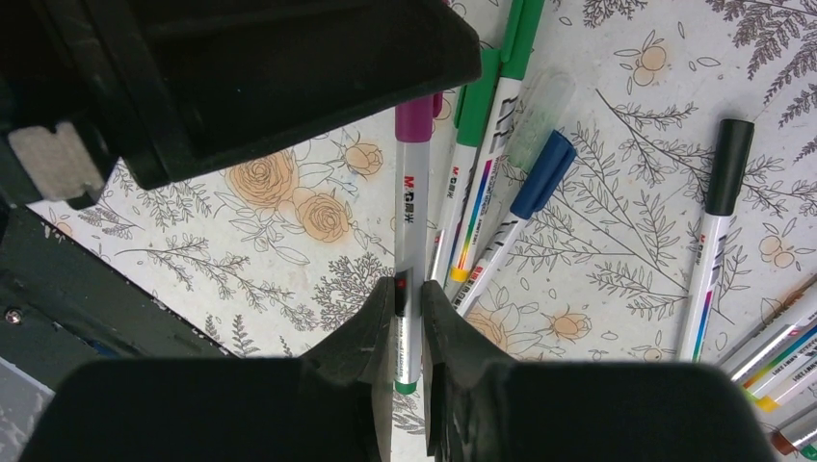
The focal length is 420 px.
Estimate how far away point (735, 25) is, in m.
0.168
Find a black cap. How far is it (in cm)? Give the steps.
Location: (736, 134)
Edges: (719, 215), (739, 120)
Size in the image = √((739 - 719)² + (215 - 120)²) = 97 px
Real size ≈ 4.0 cm
Distance = focal length × real size / size in the image = 420 × 4.0 / 97 = 17.3 cm
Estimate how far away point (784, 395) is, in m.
0.208
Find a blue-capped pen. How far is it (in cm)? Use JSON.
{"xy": [557, 156], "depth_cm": 18.5}
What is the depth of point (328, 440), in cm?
4.7
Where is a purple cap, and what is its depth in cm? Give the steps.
Location: (415, 111)
Edges: (395, 118), (432, 118)
Size in the image = 432 - 395 = 37 px
Real size ≈ 1.0 cm
Distance = focal length × real size / size in the image = 420 × 1.0 / 37 = 11.4 cm
